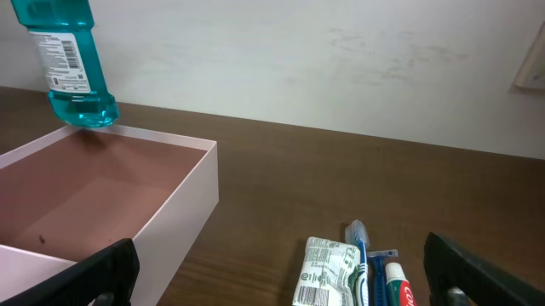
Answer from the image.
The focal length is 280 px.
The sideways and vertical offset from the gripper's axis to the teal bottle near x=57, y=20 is 0.193 m to the left and 0.077 m up.
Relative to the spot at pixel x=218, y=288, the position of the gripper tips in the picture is higher.
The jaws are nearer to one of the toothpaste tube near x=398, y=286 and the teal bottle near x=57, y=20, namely the toothpaste tube.
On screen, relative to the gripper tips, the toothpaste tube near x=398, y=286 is lower.
